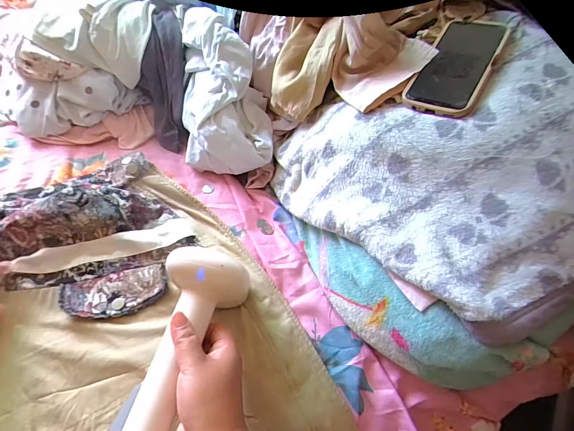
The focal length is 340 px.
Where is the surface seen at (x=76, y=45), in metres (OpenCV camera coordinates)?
(-0.377, -0.305, 0.611)

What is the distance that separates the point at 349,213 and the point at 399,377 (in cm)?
21.1

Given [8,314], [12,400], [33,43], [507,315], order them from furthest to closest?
1. [33,43]
2. [8,314]
3. [12,400]
4. [507,315]

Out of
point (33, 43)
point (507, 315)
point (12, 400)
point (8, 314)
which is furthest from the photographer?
point (33, 43)

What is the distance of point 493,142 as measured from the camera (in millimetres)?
391

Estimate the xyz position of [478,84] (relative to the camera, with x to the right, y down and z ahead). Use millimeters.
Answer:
(240, -164, 428)

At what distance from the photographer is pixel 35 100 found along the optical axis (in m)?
0.63

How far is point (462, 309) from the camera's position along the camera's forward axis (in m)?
0.32

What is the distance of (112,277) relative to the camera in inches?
18.52

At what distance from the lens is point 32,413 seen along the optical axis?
369 mm

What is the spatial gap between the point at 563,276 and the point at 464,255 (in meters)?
0.10

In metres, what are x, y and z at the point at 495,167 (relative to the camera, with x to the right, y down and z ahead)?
(0.234, -0.054, 0.382)

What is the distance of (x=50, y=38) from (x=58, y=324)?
19.72 inches

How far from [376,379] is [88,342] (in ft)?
1.17

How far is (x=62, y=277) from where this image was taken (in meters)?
0.46

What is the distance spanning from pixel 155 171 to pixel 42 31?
33.2 cm

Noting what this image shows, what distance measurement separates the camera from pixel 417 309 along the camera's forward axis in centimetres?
36.0

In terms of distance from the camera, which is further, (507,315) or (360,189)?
(360,189)

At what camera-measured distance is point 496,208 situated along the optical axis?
37.5 cm

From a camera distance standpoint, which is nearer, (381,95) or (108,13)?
(381,95)

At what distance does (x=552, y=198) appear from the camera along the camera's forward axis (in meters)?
0.36

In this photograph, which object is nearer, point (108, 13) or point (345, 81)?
point (345, 81)

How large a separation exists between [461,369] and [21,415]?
467 mm
